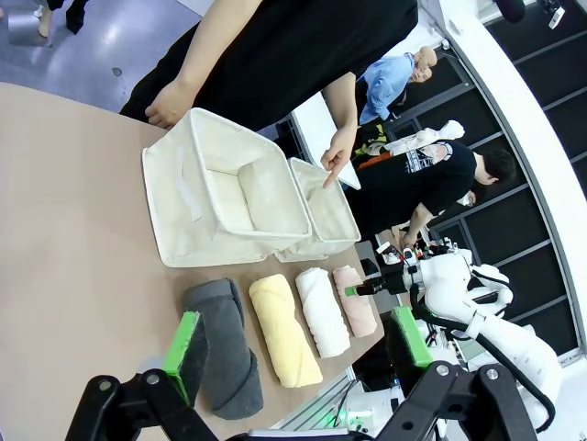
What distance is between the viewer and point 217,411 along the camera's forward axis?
408 millimetres

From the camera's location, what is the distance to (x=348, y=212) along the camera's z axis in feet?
3.190

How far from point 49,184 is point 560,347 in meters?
5.102

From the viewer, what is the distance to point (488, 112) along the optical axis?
4245 millimetres

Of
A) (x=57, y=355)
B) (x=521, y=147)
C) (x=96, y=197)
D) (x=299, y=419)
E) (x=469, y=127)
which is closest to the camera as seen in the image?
(x=57, y=355)

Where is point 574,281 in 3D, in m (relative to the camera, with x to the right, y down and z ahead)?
(3.650, 0.721, 3.149)

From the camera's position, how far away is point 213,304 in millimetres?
452

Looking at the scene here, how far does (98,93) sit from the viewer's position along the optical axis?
1421 millimetres

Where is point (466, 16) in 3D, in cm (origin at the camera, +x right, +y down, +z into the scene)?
(289.6, -349.5, 422.7)

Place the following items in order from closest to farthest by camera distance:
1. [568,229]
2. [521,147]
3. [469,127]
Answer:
1. [568,229]
2. [521,147]
3. [469,127]

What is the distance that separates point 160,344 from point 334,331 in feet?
1.408

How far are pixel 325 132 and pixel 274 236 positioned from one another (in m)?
1.202

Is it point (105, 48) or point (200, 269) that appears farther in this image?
point (105, 48)

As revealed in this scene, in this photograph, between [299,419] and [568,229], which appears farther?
[568,229]

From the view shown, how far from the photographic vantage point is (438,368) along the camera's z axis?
0.093 metres

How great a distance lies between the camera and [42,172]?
35.1 cm

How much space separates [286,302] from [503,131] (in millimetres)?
4898

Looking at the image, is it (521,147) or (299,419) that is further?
(521,147)

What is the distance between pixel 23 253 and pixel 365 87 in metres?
2.588

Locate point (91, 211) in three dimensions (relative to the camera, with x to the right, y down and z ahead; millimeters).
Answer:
(-281, -20, 405)

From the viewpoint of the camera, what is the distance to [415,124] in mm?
4898

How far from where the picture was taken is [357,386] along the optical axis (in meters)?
1.066

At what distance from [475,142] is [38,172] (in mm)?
5137
